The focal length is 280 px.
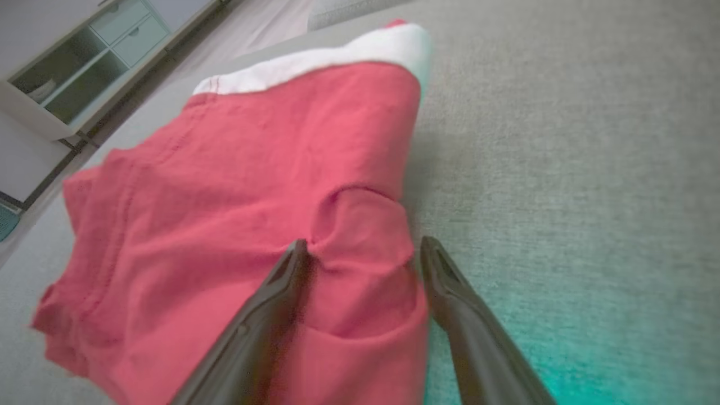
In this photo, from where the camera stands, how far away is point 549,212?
3.62 inches

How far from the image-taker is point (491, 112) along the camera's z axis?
12.3 cm

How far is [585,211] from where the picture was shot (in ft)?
0.288

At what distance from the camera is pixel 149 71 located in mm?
1887

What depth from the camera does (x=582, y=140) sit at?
0.100 m

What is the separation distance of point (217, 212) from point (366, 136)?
6.7 cm

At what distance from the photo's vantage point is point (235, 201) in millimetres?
111

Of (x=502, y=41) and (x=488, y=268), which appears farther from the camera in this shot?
(x=502, y=41)

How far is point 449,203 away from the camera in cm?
10.8

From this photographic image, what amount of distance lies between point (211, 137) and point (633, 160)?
16.5 centimetres

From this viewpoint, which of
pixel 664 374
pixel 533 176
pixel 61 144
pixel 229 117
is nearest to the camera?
pixel 664 374

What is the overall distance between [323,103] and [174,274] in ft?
0.280

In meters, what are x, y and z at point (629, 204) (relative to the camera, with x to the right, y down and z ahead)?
(0.084, -0.006, 0.084)

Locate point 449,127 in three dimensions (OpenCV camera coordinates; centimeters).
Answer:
(4.2, -4.5, 12.8)

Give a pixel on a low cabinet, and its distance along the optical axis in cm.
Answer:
(85, 62), 153.1 cm

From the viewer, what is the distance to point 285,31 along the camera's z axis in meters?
1.539

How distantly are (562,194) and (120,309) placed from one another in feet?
0.547

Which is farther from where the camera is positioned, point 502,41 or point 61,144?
point 61,144
